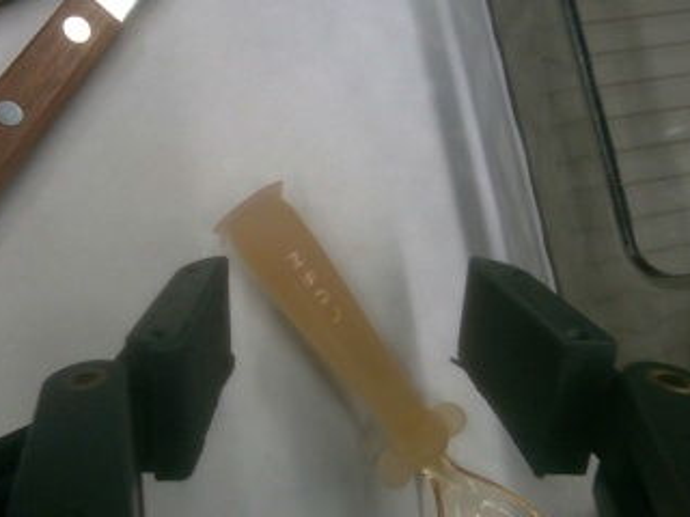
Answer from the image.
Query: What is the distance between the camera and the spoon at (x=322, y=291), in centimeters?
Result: Around 11.5 centimeters.
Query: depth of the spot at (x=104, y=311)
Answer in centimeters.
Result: Close to 11.6 centimeters.
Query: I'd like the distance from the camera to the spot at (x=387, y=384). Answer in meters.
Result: 0.118 meters or so.
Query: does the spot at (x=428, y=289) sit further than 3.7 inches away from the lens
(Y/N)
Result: Y.
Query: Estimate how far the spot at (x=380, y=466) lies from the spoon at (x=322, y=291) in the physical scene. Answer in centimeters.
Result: Somewhere around 4.8 centimeters.
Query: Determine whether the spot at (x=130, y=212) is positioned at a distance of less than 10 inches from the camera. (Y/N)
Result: Y.
